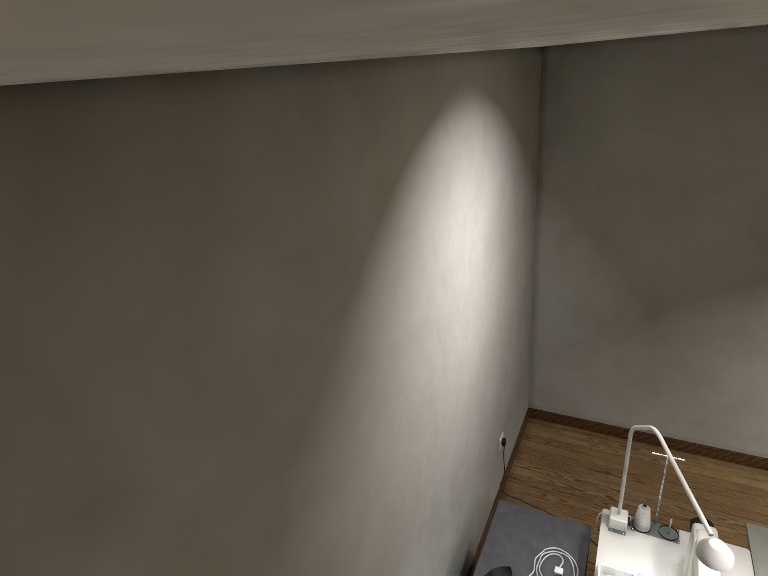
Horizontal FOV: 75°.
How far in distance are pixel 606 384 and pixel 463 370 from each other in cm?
186.4

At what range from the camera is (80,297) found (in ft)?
2.04

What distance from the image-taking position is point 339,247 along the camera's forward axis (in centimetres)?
115.4

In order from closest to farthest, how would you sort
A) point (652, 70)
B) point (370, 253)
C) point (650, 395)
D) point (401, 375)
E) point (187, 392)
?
point (187, 392) → point (370, 253) → point (401, 375) → point (652, 70) → point (650, 395)

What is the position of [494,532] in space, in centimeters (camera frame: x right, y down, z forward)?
(51.1, 113.0, 230.4)

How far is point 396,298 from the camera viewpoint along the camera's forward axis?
4.819 ft

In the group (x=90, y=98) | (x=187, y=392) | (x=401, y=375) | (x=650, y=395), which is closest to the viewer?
(x=90, y=98)

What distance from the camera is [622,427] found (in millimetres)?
3619

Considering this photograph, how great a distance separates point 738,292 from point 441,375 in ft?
7.03

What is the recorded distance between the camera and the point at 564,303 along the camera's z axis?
11.285 feet

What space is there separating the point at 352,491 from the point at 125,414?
0.81 metres

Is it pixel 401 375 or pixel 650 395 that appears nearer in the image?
pixel 401 375

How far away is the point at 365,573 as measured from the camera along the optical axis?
58.76 inches

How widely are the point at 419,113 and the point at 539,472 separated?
280.9 centimetres

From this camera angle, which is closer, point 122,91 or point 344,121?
point 122,91

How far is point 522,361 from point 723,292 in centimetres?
126.5

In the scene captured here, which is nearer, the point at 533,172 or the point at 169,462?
the point at 169,462

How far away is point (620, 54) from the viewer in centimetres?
272.2

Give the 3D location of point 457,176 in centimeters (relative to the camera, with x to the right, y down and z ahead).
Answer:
(26.9, -40.8, 182.7)

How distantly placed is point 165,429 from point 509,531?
200.6cm

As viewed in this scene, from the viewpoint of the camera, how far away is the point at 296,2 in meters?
0.11

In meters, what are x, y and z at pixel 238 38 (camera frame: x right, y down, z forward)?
(-0.059, -0.101, 0.201)

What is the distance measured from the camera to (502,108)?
226.9 cm
